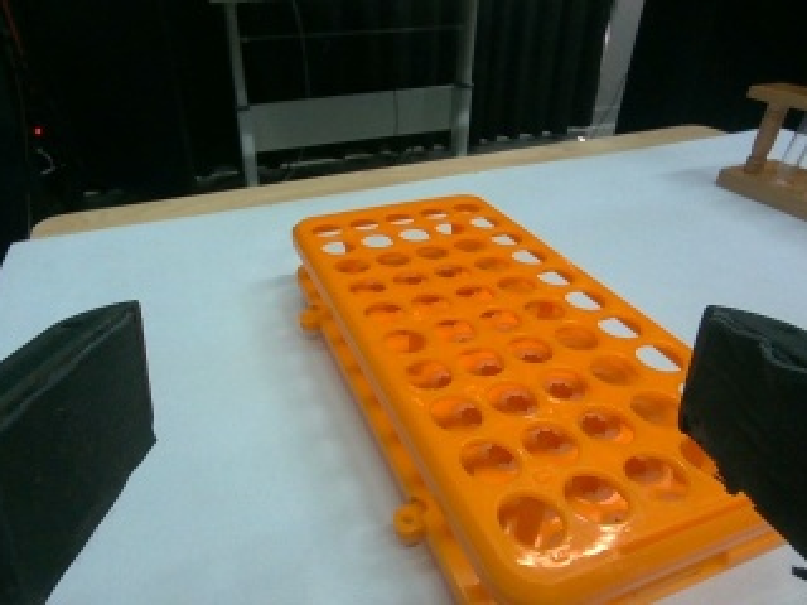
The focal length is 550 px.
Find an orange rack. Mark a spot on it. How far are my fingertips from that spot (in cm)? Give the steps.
Where the fingertips would meet: pixel (410, 339), depth: about 11.4 cm
Orange rack: pixel (518, 376), depth: about 20.6 cm
Ahead = object depth - fingertip depth = 20.6 - 11.4 = 9.2 cm
Right of the fingertips: about 4.9 cm
Down from the fingertips: about 2.0 cm
Straight-line distance = sqrt(ahead^2 + right^2 + down^2) = sqrt(9.2^2 + 4.9^2 + 2.0^2) = 10.6 cm
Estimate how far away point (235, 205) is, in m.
0.52
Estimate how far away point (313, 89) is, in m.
2.02
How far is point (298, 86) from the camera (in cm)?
197.5
